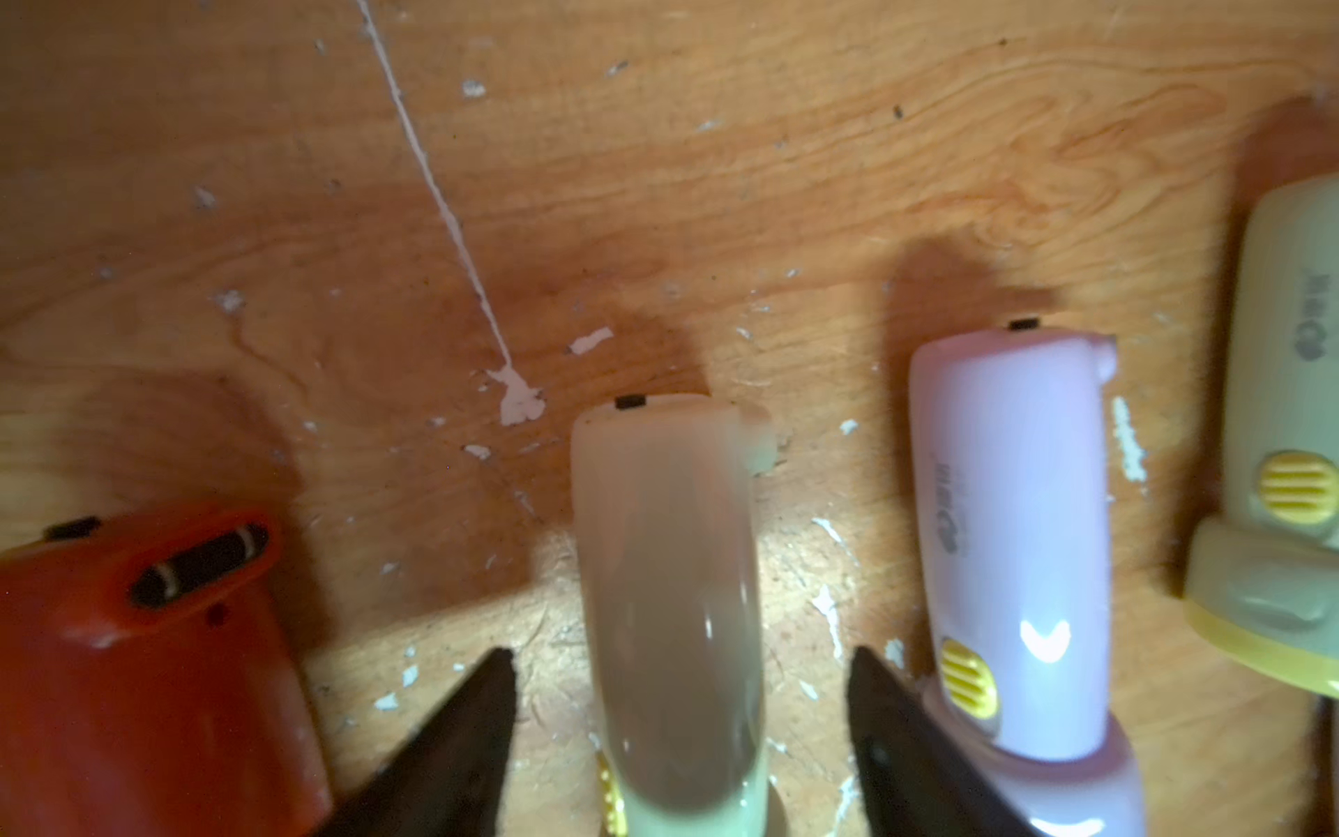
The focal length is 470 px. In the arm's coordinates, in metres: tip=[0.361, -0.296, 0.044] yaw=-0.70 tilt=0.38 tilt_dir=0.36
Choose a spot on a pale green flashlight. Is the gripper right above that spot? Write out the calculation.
Pale green flashlight: pixel (663, 566)
Going straight down, the gripper lands at: (678, 669)
Offset right in the image ≈ -0.004 m
Offset up in the image ≈ 0.025 m
Image right, in the arm's axes = (cos(yaw), sin(yaw)) = (cos(-0.70), sin(-0.70)) = (0.765, -0.644)
Image up, in the arm's axes = (-sin(yaw), cos(yaw)) = (0.644, 0.765)
Move = offset right × image right + offset up × image up = -0.004 × (0.765, -0.644) + 0.025 × (0.644, 0.765) = (0.013, 0.022) m
Goal = tip + move = (0.361, -0.296) + (0.013, 0.022) = (0.374, -0.274) m
Length of the move = √(0.013² + 0.022²) = 0.026 m
Lined up (within 0.02 m)? 0.026 ≥ 0.02, so no
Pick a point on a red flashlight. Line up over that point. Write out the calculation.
Red flashlight: pixel (146, 653)
Going straight down, the gripper lands at: (678, 669)
Offset right in the image ≈ -0.084 m
Offset up in the image ≈ 0.018 m
Image right, in the arm's axes = (cos(yaw), sin(yaw)) = (cos(-0.70), sin(-0.70)) = (0.765, -0.644)
Image up, in the arm's axes = (-sin(yaw), cos(yaw)) = (0.644, 0.765)
Move = offset right × image right + offset up × image up = -0.084 × (0.765, -0.644) + 0.018 × (0.644, 0.765) = (-0.053, 0.068) m
Goal = tip + move = (0.361, -0.296) + (-0.053, 0.068) = (0.308, -0.228) m
Length of the move = √((-0.053)² + 0.068²) = 0.086 m
Lined up before the move (within 0.02 m)? 0.086 ≥ 0.02, so no
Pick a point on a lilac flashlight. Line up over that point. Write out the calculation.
Lilac flashlight: pixel (1014, 543)
Going straight down, the gripper lands at: (678, 669)
Offset right in the image ≈ 0.072 m
Offset up in the image ≈ 0.022 m
Image right, in the arm's axes = (cos(yaw), sin(yaw)) = (cos(-0.70), sin(-0.70)) = (0.765, -0.644)
Image up, in the arm's axes = (-sin(yaw), cos(yaw)) = (0.644, 0.765)
Move = offset right × image right + offset up × image up = 0.072 × (0.765, -0.644) + 0.022 × (0.644, 0.765) = (0.069, -0.030) m
Goal = tip + move = (0.361, -0.296) + (0.069, -0.030) = (0.430, -0.326) m
Length of the move = √(0.069² + (-0.030)²) = 0.075 m
Lined up before the move (within 0.02 m)? 0.075 ≥ 0.02, so no
